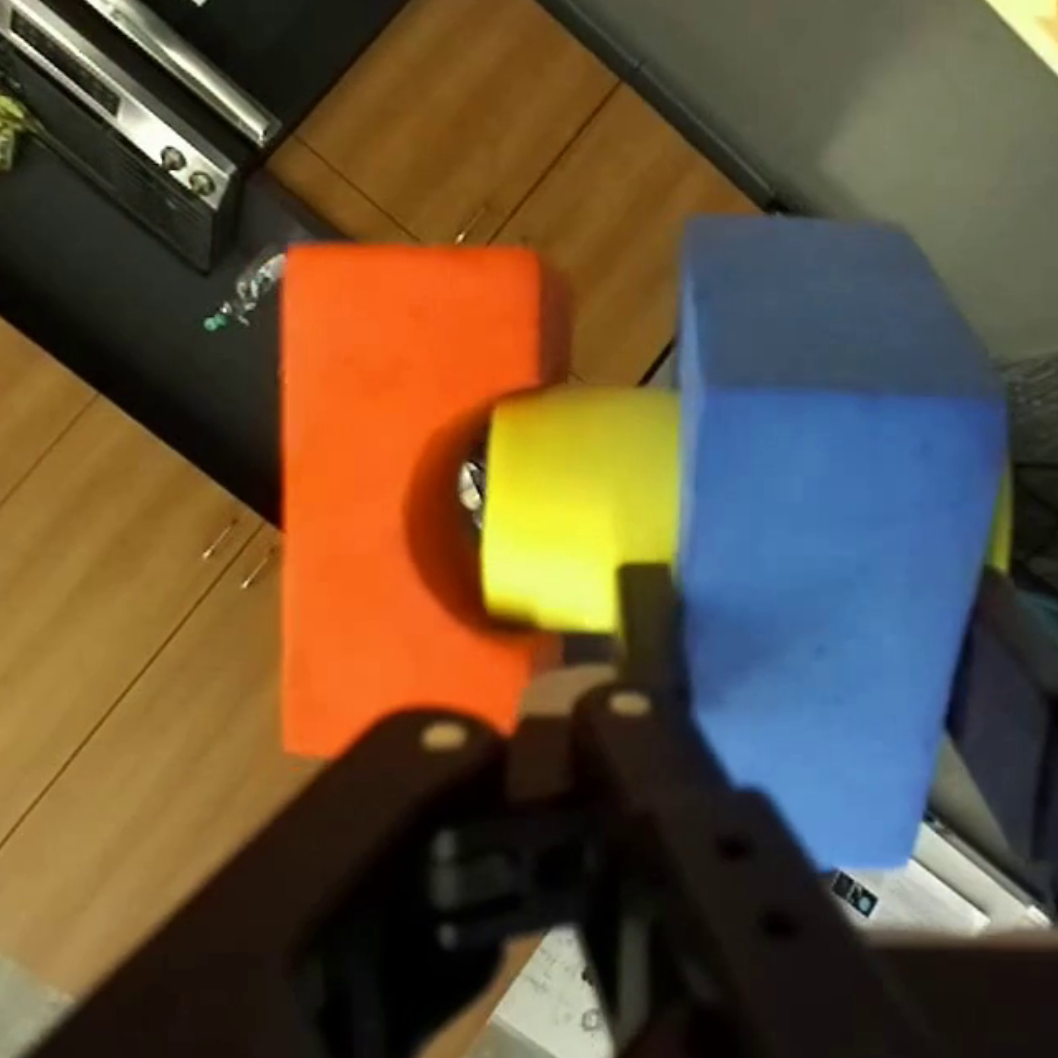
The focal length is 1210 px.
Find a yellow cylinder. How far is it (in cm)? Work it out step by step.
Location: (581, 505)
Endpoints: (580, 386), (580, 630)
Apparent span = 630 - 386 = 244 px
Physical span ≈ 3.5 cm
Distance = focal length · physical span / apparent span = 1210 · 3.5 / 244 = 17.4 cm
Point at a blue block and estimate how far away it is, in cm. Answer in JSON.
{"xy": [842, 534], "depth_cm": 14.8}
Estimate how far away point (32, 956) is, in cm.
254.5
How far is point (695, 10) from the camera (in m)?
2.410
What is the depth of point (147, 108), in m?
2.764
